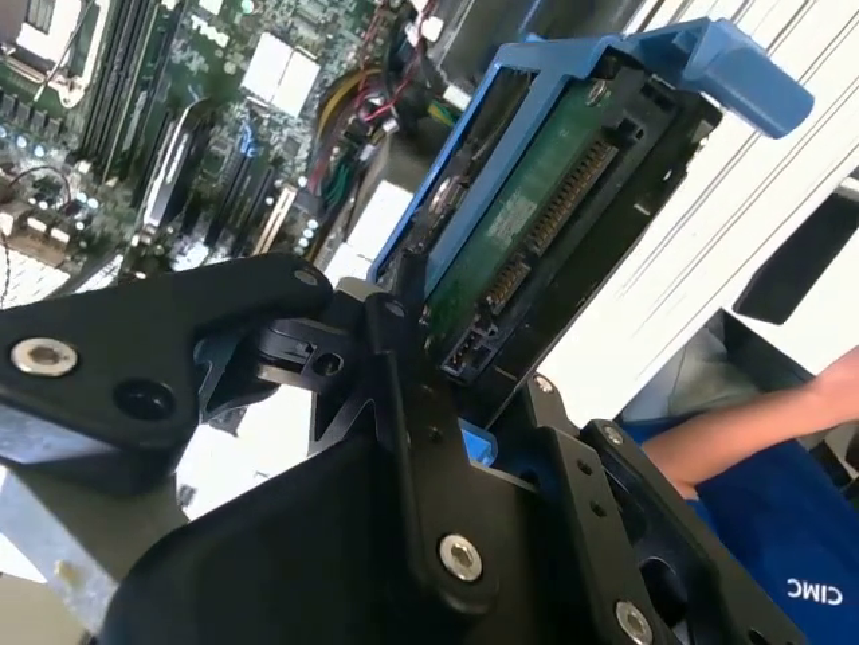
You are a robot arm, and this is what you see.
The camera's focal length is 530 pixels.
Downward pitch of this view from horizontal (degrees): 57
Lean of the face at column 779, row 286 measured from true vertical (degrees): 85
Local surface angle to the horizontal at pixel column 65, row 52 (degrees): 7
